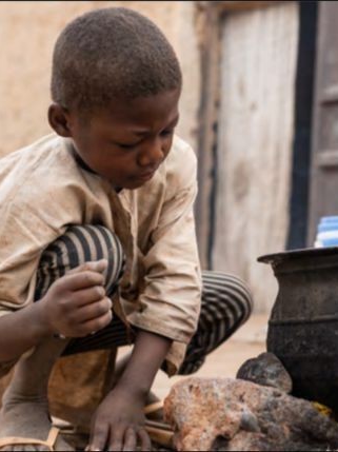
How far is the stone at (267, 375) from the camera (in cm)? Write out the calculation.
Edges: (237, 370), (292, 386)
Physical span ≈ 12.8 cm
Span in the image = √((292 − 237)² + (386 − 370)²) = 57 px
Focal length ≈ 910 px
Distance from the camera = focal length × physical span ÷ span in the image = 910 × 12.8 ÷ 57 = 204.4 cm
